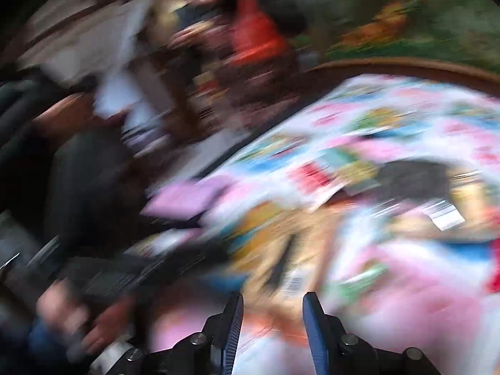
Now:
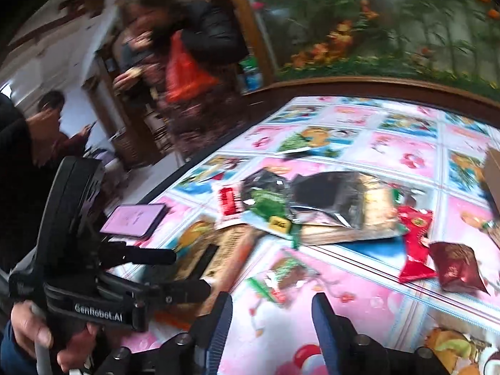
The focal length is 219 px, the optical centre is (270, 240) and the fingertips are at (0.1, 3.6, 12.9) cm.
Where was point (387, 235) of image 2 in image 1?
[478, 241]
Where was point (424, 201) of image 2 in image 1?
out of view
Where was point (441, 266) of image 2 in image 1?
out of view
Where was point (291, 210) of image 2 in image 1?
[378, 201]
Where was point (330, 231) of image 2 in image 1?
[420, 230]
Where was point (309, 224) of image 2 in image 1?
[401, 220]
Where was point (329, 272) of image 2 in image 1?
[416, 276]
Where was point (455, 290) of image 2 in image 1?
out of view
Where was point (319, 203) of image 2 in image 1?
[410, 196]
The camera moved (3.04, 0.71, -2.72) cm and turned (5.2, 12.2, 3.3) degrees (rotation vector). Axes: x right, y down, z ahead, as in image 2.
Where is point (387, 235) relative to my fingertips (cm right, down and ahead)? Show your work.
Match in image 1: (478, 241)
Lens distortion: too large to triangulate
Depth: about 16.6 cm
Right of the camera: about 9.9 cm
Down from the camera: about -0.4 cm
Offset = (right, down, depth) - fingertips = (9.9, -0.4, 16.6) - (0.1, 3.6, 12.9) = (9.8, -4.0, 3.7) cm
Would the fingertips close on that exact spot? no
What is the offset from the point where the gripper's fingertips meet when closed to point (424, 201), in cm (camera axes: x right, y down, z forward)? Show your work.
Match in image 1: out of view, so can't triangulate
Depth: about 19.9 cm
Right of the camera: about 17.3 cm
Down from the camera: about -4.4 cm
Offset = (right, down, depth) - fingertips = (17.3, -4.4, 19.9) - (0.1, 3.6, 12.9) = (17.2, -8.0, 7.0) cm
Would the fingertips close on that exact spot? no
